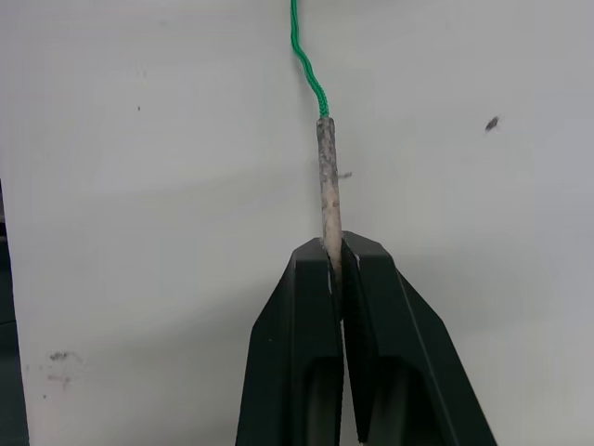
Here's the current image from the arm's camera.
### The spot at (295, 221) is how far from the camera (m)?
0.109

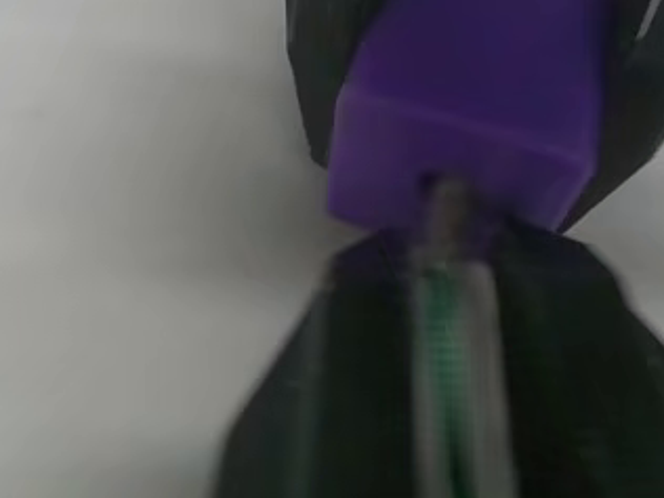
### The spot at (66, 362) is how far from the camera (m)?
0.110

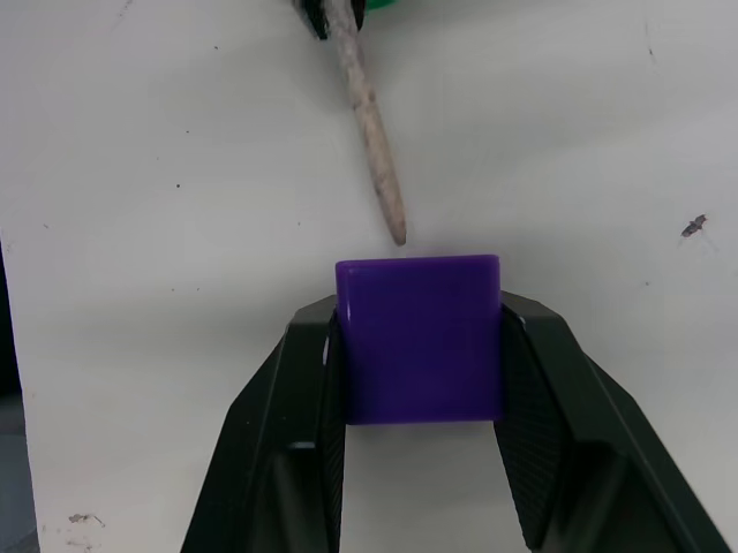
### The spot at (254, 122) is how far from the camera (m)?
0.111

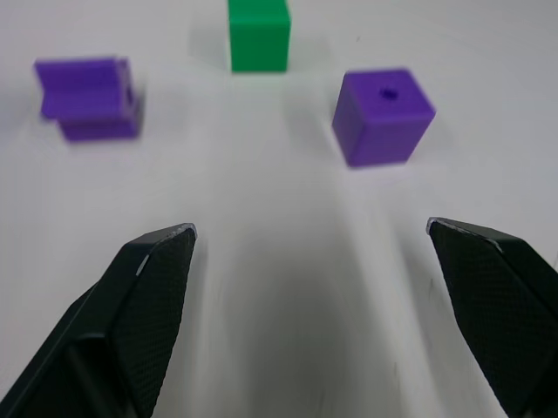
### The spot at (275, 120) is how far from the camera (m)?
0.162

